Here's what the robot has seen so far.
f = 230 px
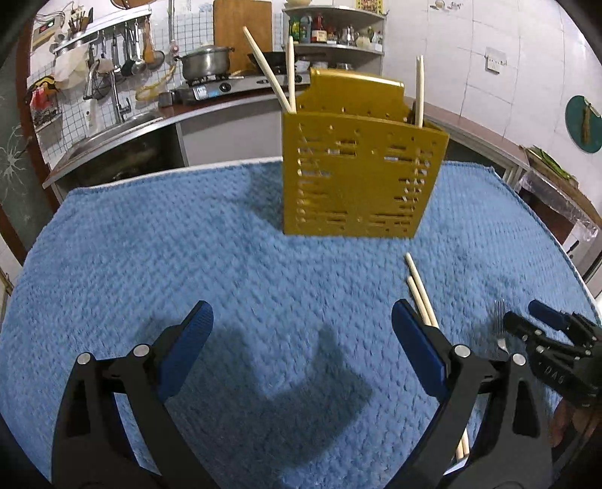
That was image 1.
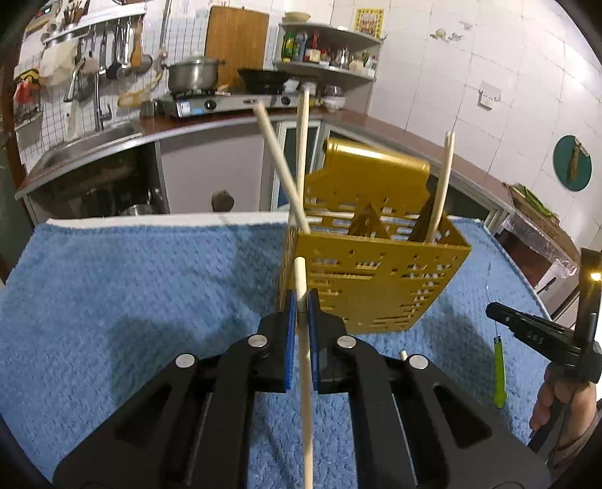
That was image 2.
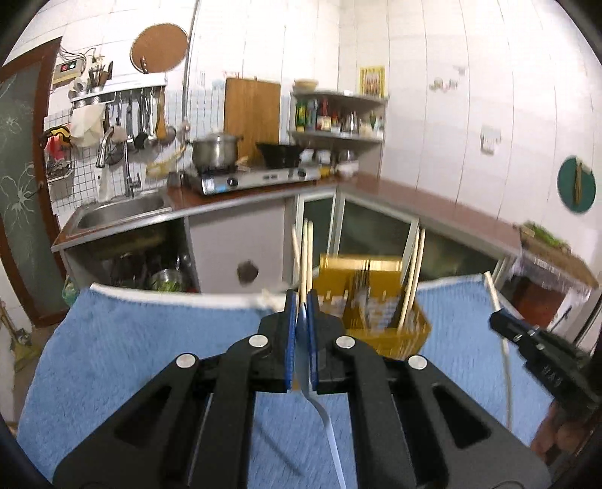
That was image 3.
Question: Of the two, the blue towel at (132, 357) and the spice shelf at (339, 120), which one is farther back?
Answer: the spice shelf

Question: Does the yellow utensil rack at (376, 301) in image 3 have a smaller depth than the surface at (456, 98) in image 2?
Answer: yes

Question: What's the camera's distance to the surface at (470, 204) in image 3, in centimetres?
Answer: 124.6 cm

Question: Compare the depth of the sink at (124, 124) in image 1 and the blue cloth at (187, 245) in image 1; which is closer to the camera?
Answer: the blue cloth

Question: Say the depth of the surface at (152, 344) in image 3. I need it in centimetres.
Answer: 29.3 cm

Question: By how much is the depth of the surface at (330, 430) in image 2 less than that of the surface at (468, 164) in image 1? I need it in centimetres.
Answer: 28.3 cm

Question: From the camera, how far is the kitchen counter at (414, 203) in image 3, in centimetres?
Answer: 114.8 cm

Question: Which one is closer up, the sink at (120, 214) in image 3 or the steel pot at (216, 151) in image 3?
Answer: the sink

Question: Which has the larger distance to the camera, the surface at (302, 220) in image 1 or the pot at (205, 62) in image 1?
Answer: the pot at (205, 62) in image 1

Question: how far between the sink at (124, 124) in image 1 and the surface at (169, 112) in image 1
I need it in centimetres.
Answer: 26.3 cm

